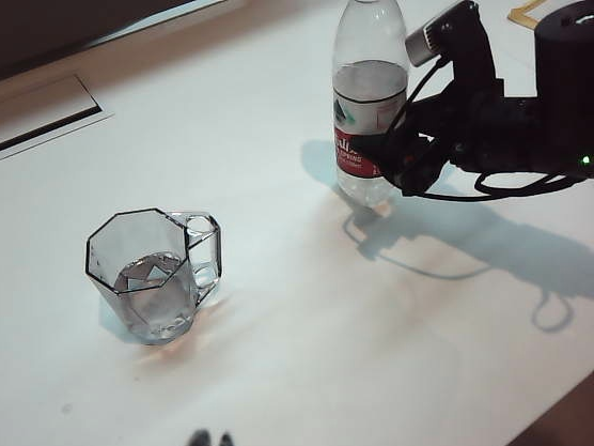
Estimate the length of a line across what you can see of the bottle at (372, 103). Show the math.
Real size ≈ 6.1 cm
Opposite edges: (333, 103), (403, 103)
Apparent size = 403 - 333 = 70 px
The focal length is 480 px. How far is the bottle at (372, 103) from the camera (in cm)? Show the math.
Depth = focal length × real size / apparent size = 480 × 6.1 / 70 = 41.8 cm
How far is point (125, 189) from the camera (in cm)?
55.3
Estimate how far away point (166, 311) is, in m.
0.394
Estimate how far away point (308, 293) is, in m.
0.469
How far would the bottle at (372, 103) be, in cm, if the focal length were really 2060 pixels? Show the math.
Depth = focal length × real size / apparent size = 2060 × 6.1 / 70 = 179.5 cm
